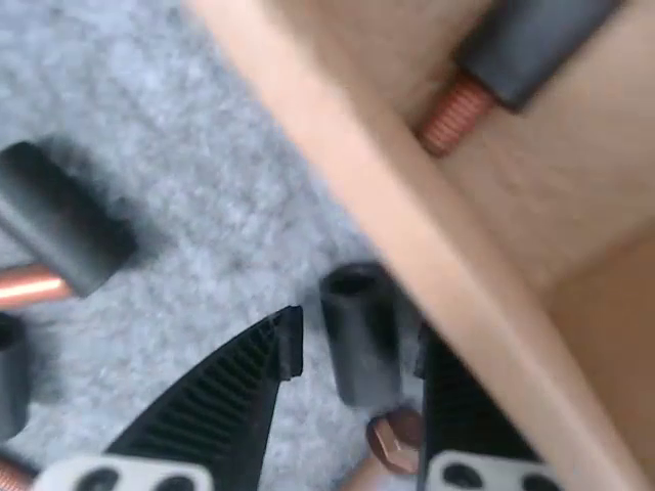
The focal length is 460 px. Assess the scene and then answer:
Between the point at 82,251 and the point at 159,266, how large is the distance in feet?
0.071

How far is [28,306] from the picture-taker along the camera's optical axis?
0.421 feet

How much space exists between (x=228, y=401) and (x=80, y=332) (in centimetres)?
6.4

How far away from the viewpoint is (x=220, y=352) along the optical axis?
10.5 centimetres

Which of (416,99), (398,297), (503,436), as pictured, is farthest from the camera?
(398,297)

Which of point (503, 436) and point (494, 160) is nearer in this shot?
point (503, 436)

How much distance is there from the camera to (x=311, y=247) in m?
0.117

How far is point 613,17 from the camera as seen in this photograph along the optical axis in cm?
8.6

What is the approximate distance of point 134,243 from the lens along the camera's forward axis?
0.388ft

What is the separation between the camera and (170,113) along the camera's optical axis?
0.104 m

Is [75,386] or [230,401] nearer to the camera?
[230,401]

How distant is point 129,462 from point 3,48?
0.296ft

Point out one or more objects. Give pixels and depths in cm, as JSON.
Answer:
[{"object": "black sleeve", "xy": [358, 297], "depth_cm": 10.6}]

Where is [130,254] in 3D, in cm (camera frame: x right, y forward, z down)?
(-4.8, 10.8, 0.2)

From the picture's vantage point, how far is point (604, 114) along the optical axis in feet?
0.328

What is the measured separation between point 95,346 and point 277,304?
0.056 m

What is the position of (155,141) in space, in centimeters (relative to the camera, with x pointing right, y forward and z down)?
(-4.2, 10.7, -2.4)

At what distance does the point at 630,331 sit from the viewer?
3.74 inches
